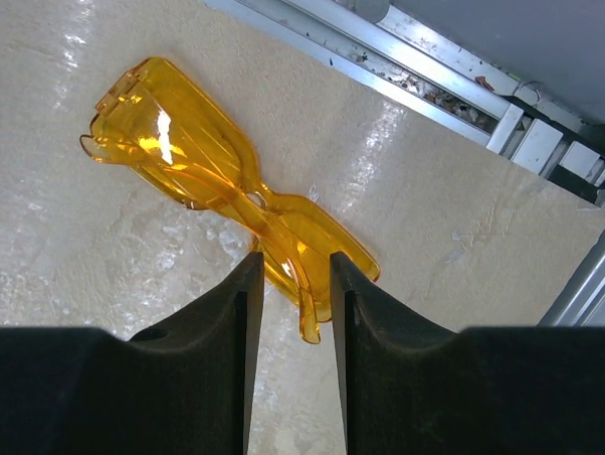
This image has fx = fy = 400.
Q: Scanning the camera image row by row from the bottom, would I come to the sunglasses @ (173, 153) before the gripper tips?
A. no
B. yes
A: A
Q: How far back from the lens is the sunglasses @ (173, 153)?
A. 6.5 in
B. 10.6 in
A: A
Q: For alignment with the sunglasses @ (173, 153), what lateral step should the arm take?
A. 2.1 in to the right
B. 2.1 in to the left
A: B
